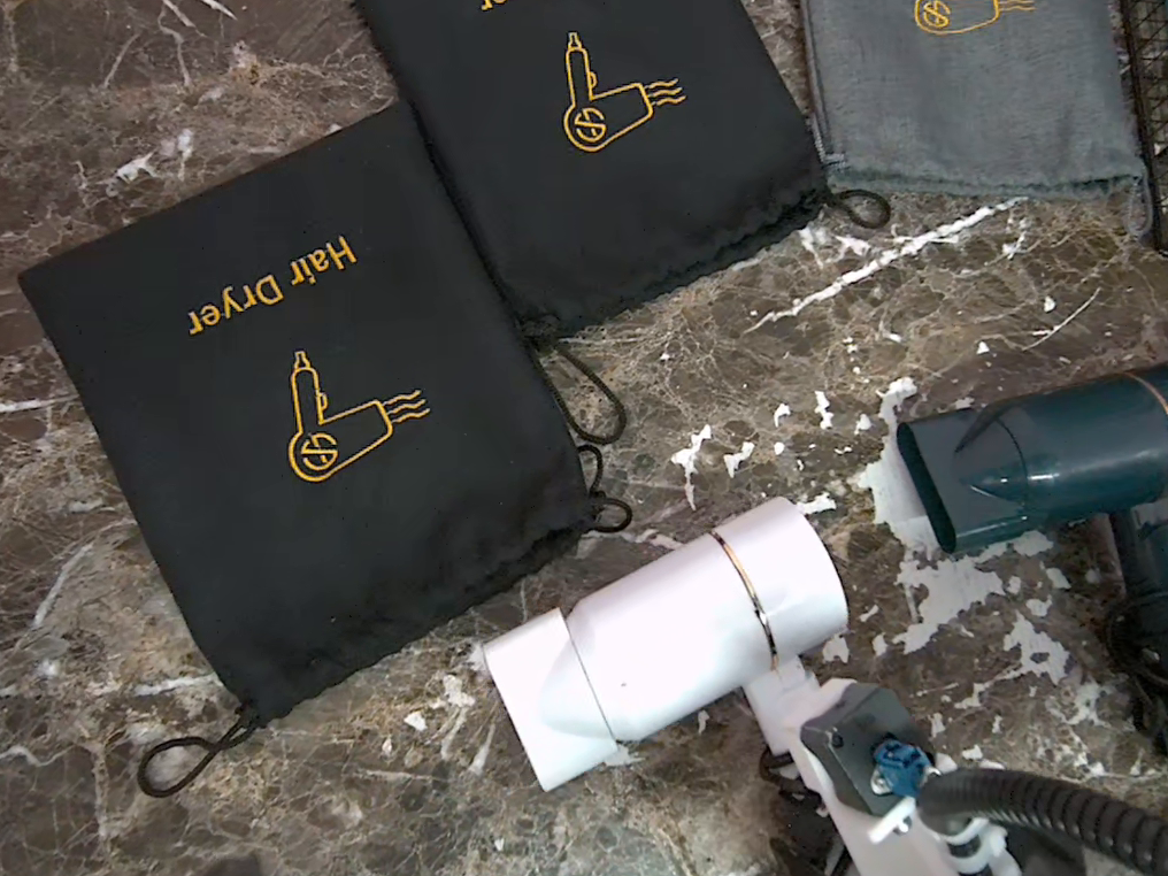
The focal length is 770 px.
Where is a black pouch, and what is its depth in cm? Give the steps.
Pixel: (316, 393)
Endpoints: (166, 211), (380, 656)
Size in the image = sqrt((380 - 166)^2 + (656 - 211)^2) = 494 px
Physical size: about 24.5 cm
Distance = focal length * physical size / size in the image = 770 * 24.5 / 494 = 38.2 cm
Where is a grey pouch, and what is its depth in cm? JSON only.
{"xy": [960, 44], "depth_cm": 48.1}
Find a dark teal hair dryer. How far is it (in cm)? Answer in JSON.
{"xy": [1083, 451], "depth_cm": 37.8}
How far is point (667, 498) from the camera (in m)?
0.41
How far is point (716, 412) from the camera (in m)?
0.43
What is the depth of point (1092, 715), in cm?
41.7
